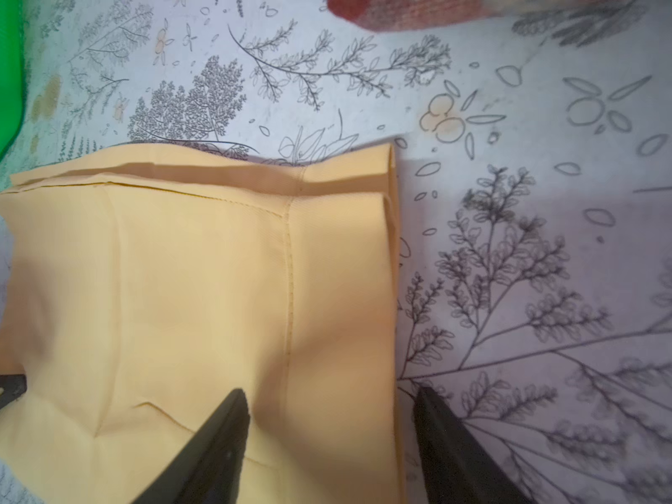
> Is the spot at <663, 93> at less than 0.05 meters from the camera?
No
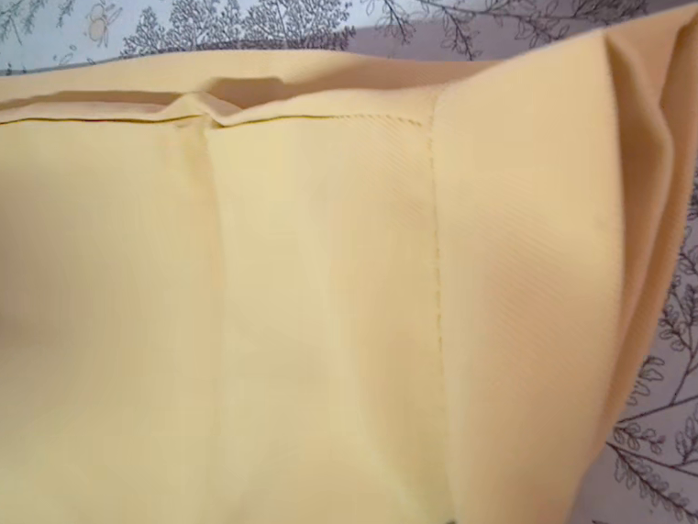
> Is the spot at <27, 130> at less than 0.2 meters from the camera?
No
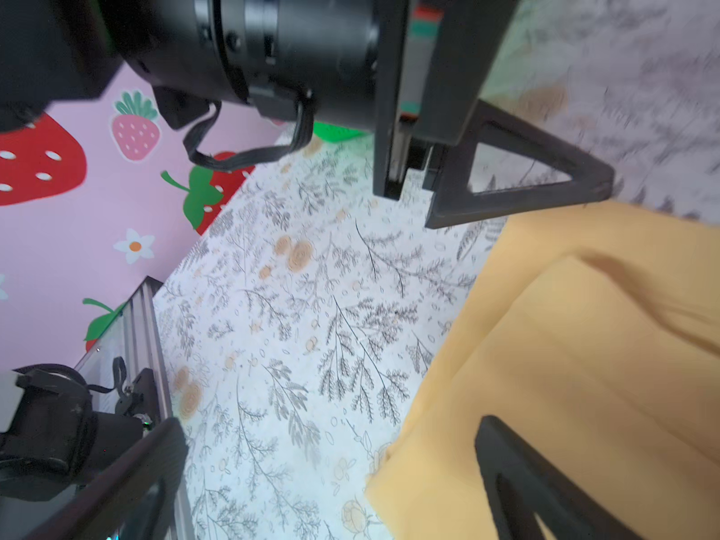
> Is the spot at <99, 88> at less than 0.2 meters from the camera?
Yes
